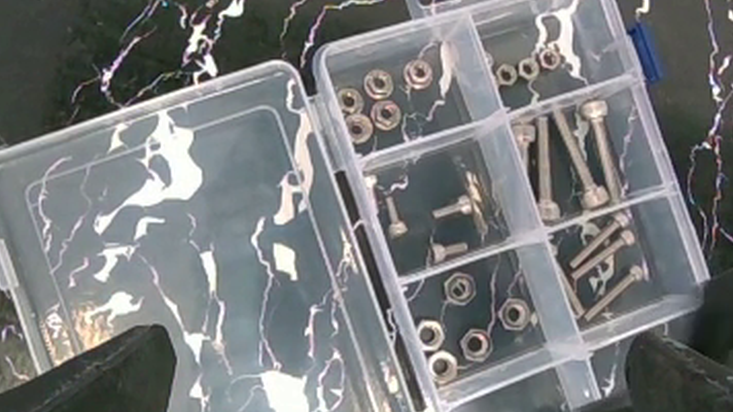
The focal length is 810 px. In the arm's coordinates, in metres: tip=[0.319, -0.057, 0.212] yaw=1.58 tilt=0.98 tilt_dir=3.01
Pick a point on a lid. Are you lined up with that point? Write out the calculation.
Lid: at (186, 211)
Going straight down, the gripper lands at: (305, 336)
Gap right in the picture ≈ -0.052 m
Gap up in the picture ≈ 0.051 m
Picture right, in the arm's axes = (cos(yaw), sin(yaw)) = (cos(1.58), sin(1.58)) = (-0.009, 1.000)
Picture up, in the arm's axes = (-sin(yaw), cos(yaw)) = (-1.000, -0.009)
Move = gap right × picture right + gap up × picture up = -0.052 × (-0.009, 1.000) + 0.051 × (-1.000, -0.009) = (-0.051, -0.052) m
Goal = tip + move = (0.319, -0.057) + (-0.051, -0.052) = (0.268, -0.109) m
Distance to move = √((-0.051)² + (-0.052)²) = 0.073 m
Lined up (within 0.02 m)? 0.073 ≥ 0.02, so no
